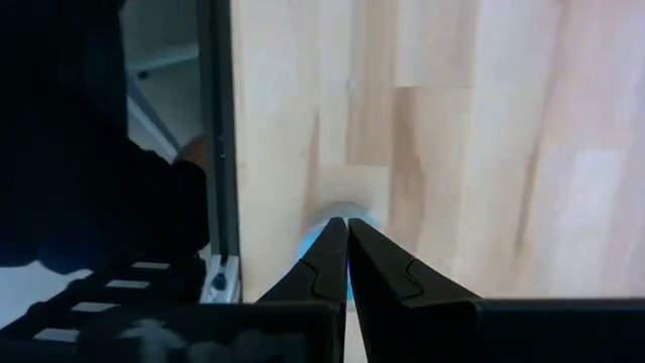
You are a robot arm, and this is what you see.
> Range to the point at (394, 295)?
6.4 cm
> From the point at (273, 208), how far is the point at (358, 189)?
5.8 cm
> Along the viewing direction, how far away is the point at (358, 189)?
21.0 cm
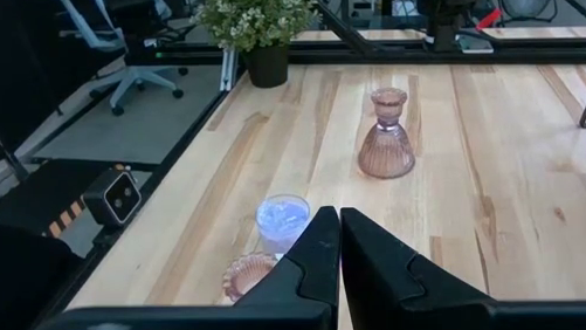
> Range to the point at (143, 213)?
43.8 cm
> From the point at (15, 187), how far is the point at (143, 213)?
192.1 cm
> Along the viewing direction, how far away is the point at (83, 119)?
247.1 cm
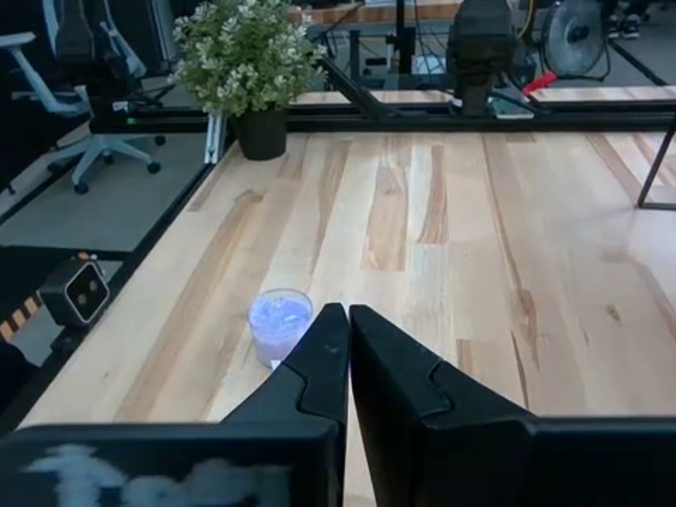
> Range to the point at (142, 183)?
238.8 cm
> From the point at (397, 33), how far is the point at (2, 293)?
177.0 cm
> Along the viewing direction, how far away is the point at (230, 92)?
53.0 cm
